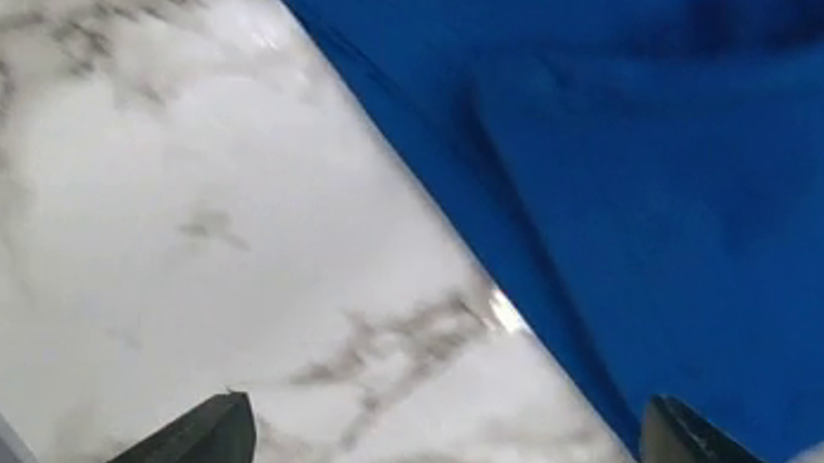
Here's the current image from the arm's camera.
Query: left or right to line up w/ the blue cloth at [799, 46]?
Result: Right!
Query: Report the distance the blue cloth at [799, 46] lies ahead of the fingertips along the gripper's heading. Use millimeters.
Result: I'd say 101 millimeters.
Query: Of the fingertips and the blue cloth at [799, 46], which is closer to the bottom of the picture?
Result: The fingertips are nearer the bottom of the picture than the blue cloth at [799, 46].
